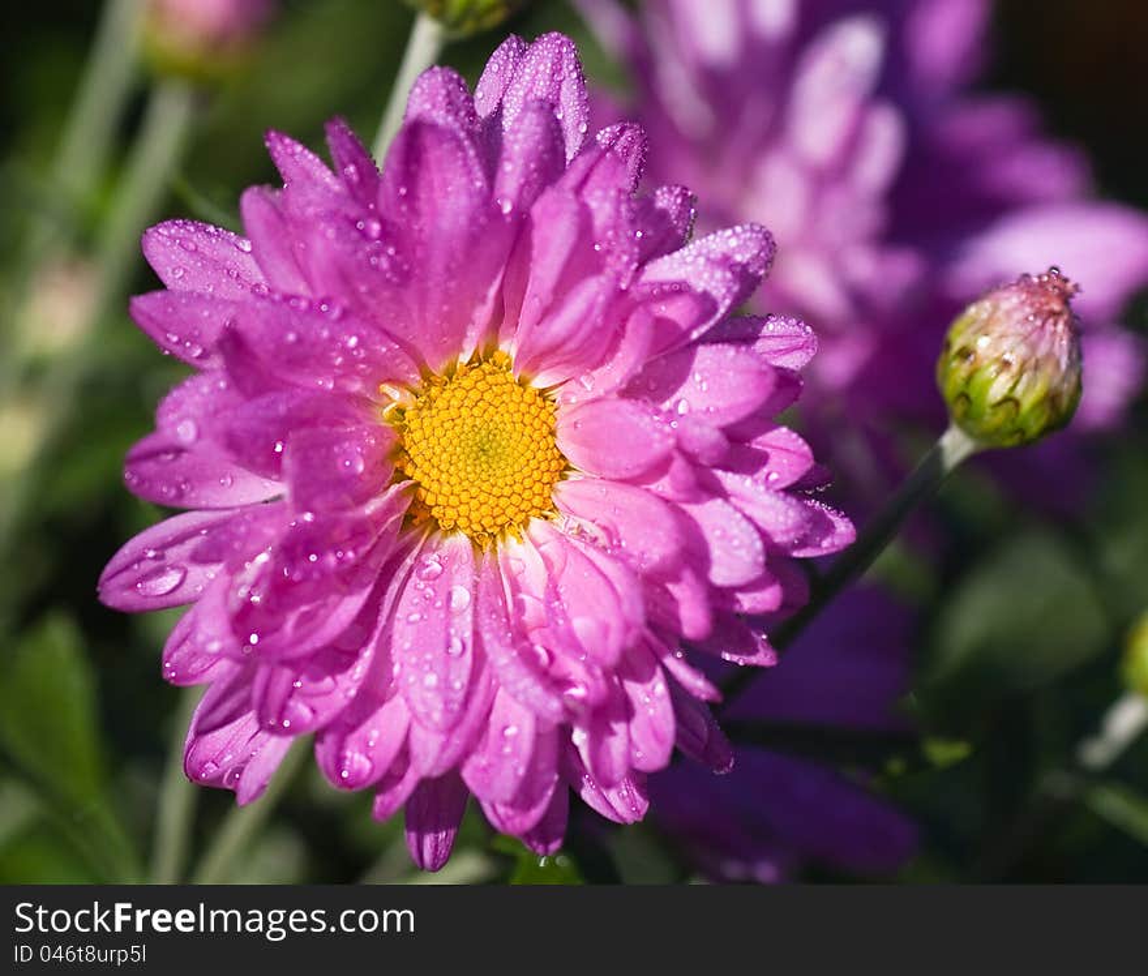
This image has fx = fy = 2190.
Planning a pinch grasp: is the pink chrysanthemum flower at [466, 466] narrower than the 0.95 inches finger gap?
no
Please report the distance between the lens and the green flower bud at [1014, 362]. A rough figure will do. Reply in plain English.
The green flower bud at [1014, 362] sits about 6 inches away.
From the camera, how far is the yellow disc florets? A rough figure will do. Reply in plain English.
Around 6 inches.
